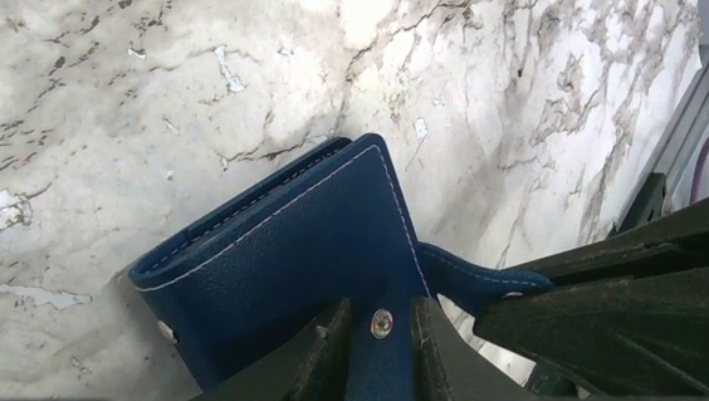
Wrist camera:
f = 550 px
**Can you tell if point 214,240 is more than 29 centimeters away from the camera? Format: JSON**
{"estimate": false}

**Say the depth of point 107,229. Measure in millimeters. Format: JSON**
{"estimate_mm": 122}

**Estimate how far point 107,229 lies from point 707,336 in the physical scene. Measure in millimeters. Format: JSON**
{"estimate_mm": 145}

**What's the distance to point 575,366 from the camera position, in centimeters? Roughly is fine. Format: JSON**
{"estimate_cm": 15}

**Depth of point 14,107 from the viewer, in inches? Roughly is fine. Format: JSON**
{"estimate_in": 4}

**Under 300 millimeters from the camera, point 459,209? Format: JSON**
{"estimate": true}

